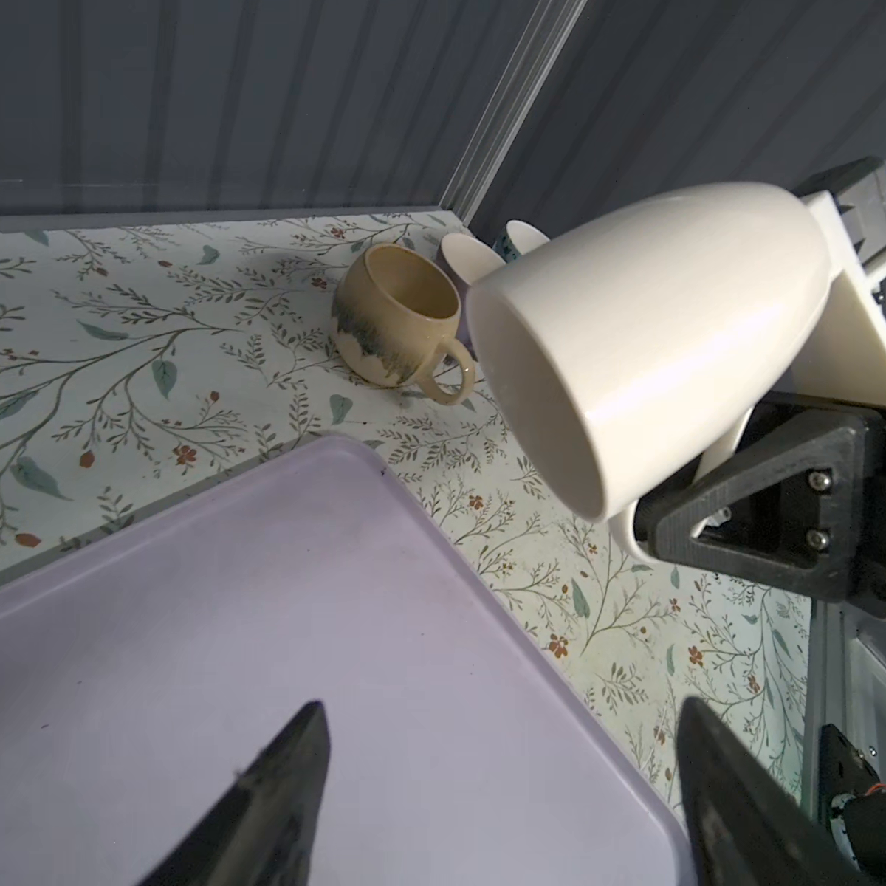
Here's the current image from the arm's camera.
A list sorted from nearest to farthest from the camera puts the beige mug at pixel [399, 322] before the white mug at pixel [636, 338]. Is that order wrong or correct?
wrong
If a grasp were aimed at the exact centre of this view, on which side of the gripper would the lavender tray at pixel [177, 652] be, left or right?
left
In 'from the camera, the beige mug at pixel [399, 322] is on the ___ of the white mug at pixel [636, 338]', which option is correct, left or right?
left
Sweeping a sheet leftward across the whole view, which ends up covered last: the white mug at pixel [636, 338] or the beige mug at pixel [399, 322]?
the beige mug
For an observer way out past the beige mug at pixel [399, 322] and the white mug at pixel [636, 338], facing the camera, which would be the background object, the white mug at pixel [636, 338] or the beige mug at pixel [399, 322]?
the white mug
